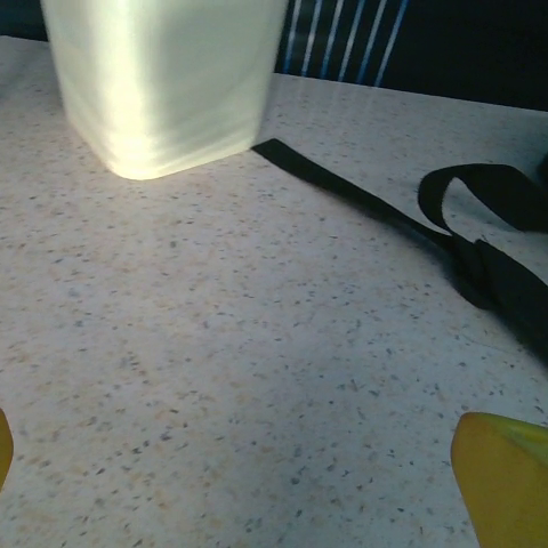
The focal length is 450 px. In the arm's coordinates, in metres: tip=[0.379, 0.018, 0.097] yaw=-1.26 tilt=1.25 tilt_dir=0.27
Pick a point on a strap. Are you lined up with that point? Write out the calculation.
Strap: at (361, 200)
Spot straight below the gripper: (203, 541)
Gap right in the picture: about 0.094 m
Gap up in the picture: about 0.198 m
Picture right, in the arm's axes = (cos(yaw), sin(yaw)) = (cos(-1.26), sin(-1.26)) = (0.306, -0.952)
Picture up, in the arm's axes = (-sin(yaw), cos(yaw)) = (0.952, 0.306)
Move = gap right * picture right + gap up * picture up = 0.094 * (0.306, -0.952) + 0.198 * (0.952, 0.306) = (0.217, -0.029) m
Target = tip + move = (0.379, 0.018) + (0.217, -0.029) = (0.596, -0.011) m
Distance to move = sqrt(0.217^2 + (-0.029)^2) = 0.219 m
Lined up (within 0.02 m)? 0.219 >= 0.02, so no
